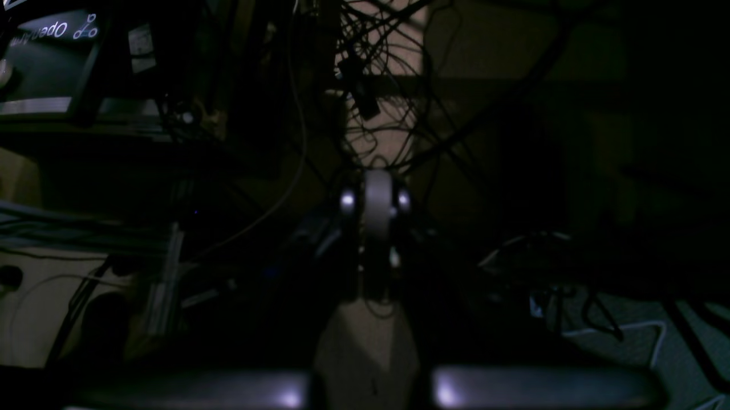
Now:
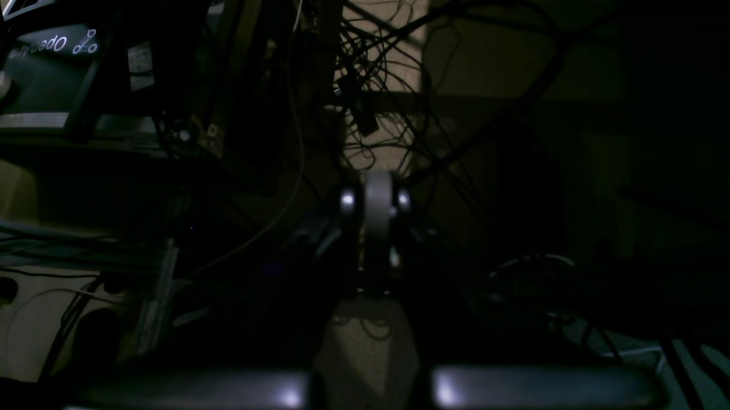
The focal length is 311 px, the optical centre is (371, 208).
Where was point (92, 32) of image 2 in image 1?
[92, 16]
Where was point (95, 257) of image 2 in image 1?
[102, 240]
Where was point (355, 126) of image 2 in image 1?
[356, 110]
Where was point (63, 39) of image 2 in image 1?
[63, 24]
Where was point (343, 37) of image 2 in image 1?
[344, 20]
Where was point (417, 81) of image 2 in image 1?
[418, 64]
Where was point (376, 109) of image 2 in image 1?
[377, 93]
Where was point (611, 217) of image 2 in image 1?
[612, 196]
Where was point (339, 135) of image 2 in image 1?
[340, 119]
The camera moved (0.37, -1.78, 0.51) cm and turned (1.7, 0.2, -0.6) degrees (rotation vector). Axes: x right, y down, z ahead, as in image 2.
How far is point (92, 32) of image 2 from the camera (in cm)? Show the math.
In image 1: (92, 16)
Lens distortion: small
Without the rotation = (92, 16) rotated by (-1.7, -0.2, 0.6) degrees = (97, 25)
Shift in y = 25 - 32 = -7 px, too small to triangulate
Depth by eye ≈ 58.9 cm
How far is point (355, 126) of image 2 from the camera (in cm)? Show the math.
In image 1: (356, 110)
Lens distortion: small
Without the rotation = (356, 110) rotated by (-1.7, -0.2, 0.6) degrees = (356, 120)
Shift in y = 120 - 126 = -6 px, too small to triangulate
Depth by eye ≈ 74.0 cm
